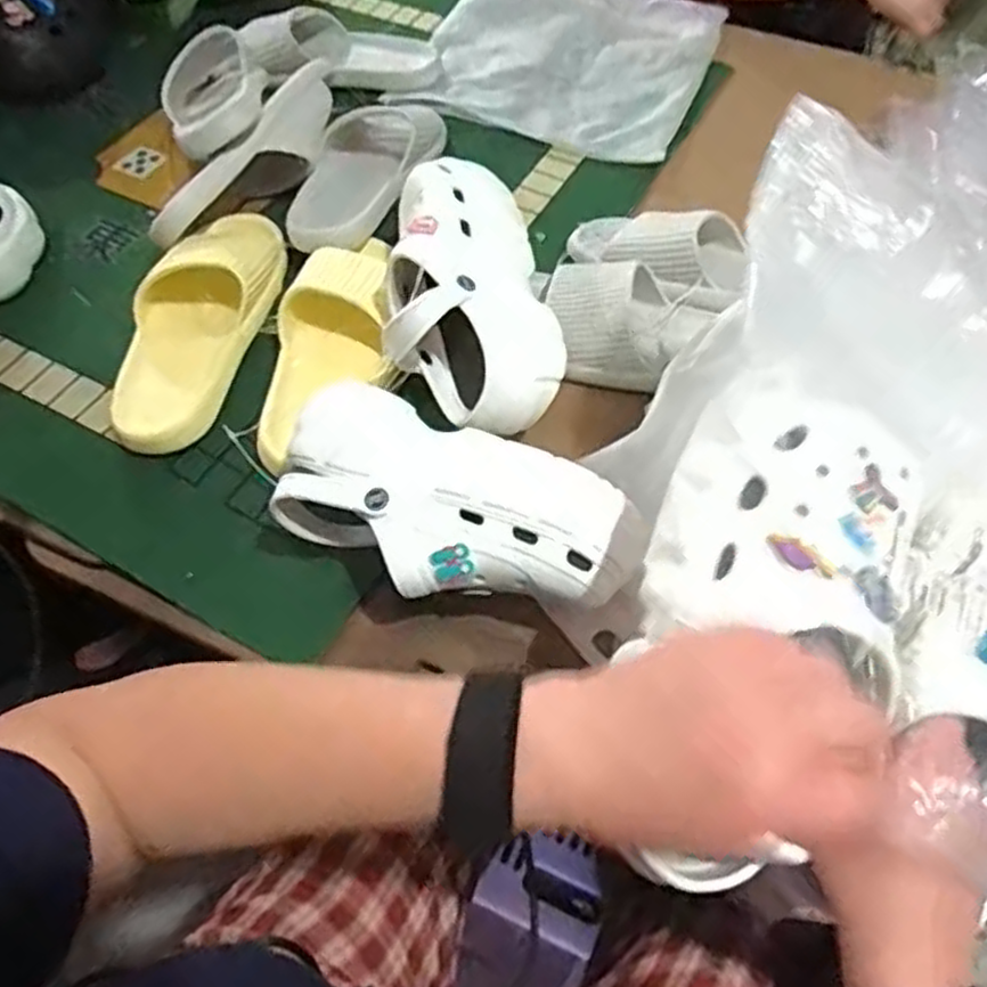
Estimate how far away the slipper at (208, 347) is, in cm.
70.5
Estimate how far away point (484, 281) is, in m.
0.603
